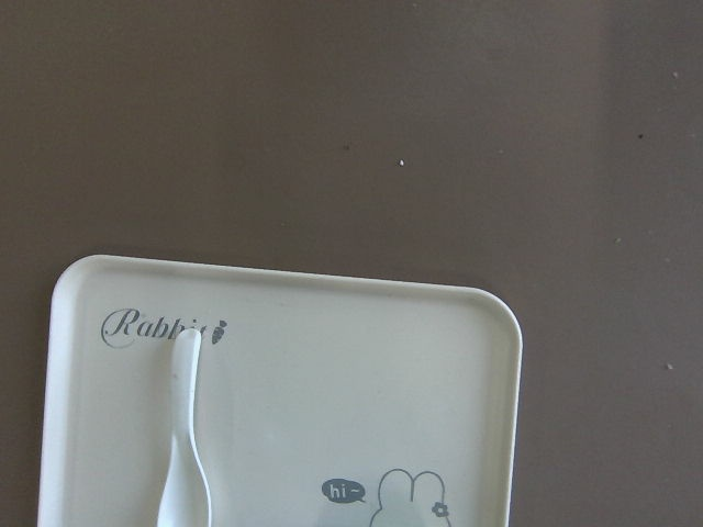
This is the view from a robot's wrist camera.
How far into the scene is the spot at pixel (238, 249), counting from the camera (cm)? ~34.0 cm
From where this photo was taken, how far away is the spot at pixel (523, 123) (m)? ~0.323 m
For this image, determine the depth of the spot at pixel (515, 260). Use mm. ~324 mm
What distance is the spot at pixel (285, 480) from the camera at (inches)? ~13.2 in
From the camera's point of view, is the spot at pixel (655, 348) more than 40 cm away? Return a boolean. false
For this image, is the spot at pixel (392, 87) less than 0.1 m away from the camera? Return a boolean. false
